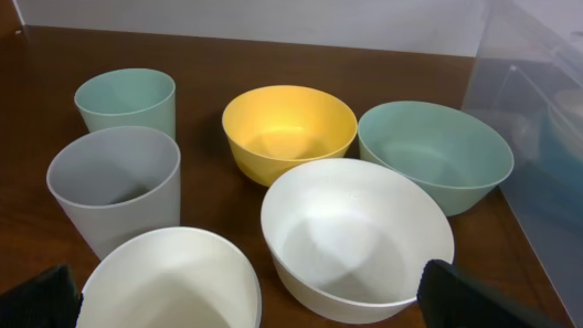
If the gripper were to line up with the white cup seen at (x=113, y=177), would it shift left or right? Answer: left
Along the approach axis only, how far from the fingertips to the white cup seen at (x=113, y=177)? Answer: around 15.4 cm
